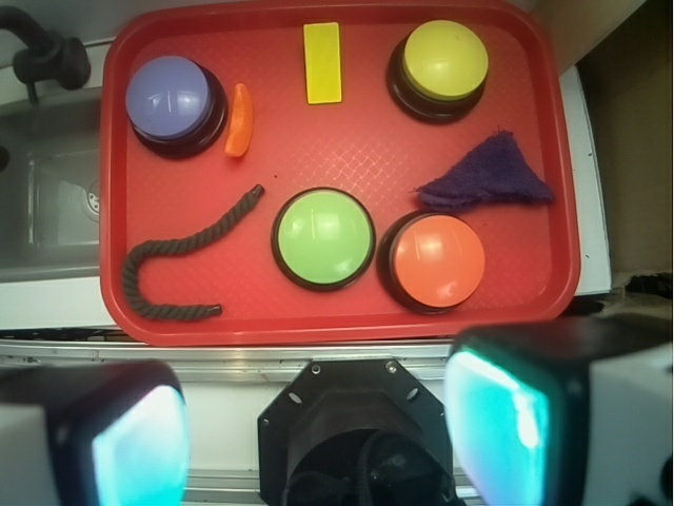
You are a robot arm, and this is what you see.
lens-to-whole tray at (548, 158) distance = 12 in.
the surface at (431, 148) depth (from camera) = 12 in.
measured depth of the surface at (60, 304) = 12 in.
the surface at (471, 254) camera depth = 11 in.
camera range to the surface at (349, 355) = 11 in.
the surface at (477, 103) observed depth = 12 in.
